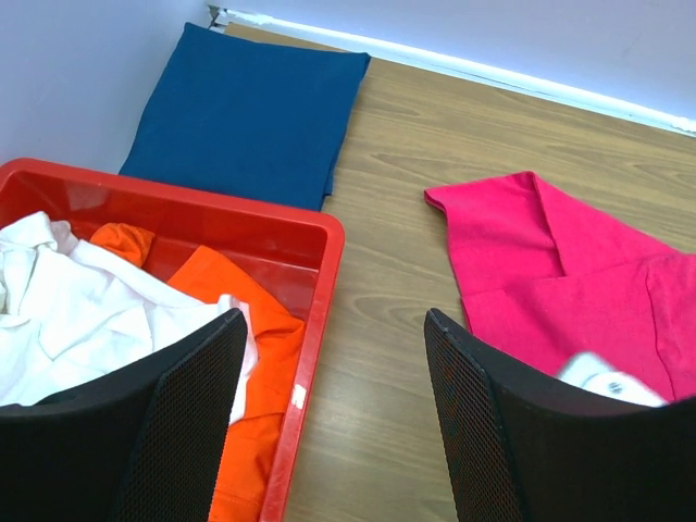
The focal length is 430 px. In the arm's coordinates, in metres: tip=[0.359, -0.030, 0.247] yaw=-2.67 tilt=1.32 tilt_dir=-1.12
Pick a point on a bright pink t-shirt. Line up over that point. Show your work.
Bright pink t-shirt: at (559, 280)
Spot straight below the gripper: (328, 405)
Error right in the picture ≈ 0.216 m
Error up in the picture ≈ 0.112 m
Picture right, in the arm's axes = (cos(yaw), sin(yaw)) = (cos(-2.67), sin(-2.67)) = (-0.891, -0.454)
Picture up, in the arm's axes = (-sin(yaw), cos(yaw)) = (0.454, -0.891)
Move = error right · picture right + error up · picture up = 0.216 · (-0.891, -0.454) + 0.112 · (0.454, -0.891) = (-0.142, -0.198) m
Goal = tip + move = (0.359, -0.030) + (-0.142, -0.198) = (0.217, -0.228) m
Distance to move = √((-0.142)² + (-0.198)²) = 0.244 m
Lined up before the move (within 0.02 m)? 0.244 ≥ 0.02, so no
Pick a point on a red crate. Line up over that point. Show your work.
Red crate: at (288, 249)
Spot straight below the gripper: (328, 405)
Error right in the picture ≈ -0.038 m
Error up in the picture ≈ 0.128 m
Picture right, in the arm's axes = (cos(yaw), sin(yaw)) = (cos(-2.67), sin(-2.67)) = (-0.891, -0.454)
Picture up, in the arm's axes = (-sin(yaw), cos(yaw)) = (0.454, -0.891)
Move = error right · picture right + error up · picture up = -0.038 · (-0.891, -0.454) + 0.128 · (0.454, -0.891) = (0.092, -0.097) m
Goal = tip + move = (0.359, -0.030) + (0.092, -0.097) = (0.451, -0.127) m
Distance to move = √(0.092² + (-0.097)²) = 0.134 m
Lined up before the move (within 0.02 m)? 0.134 ≥ 0.02, so no
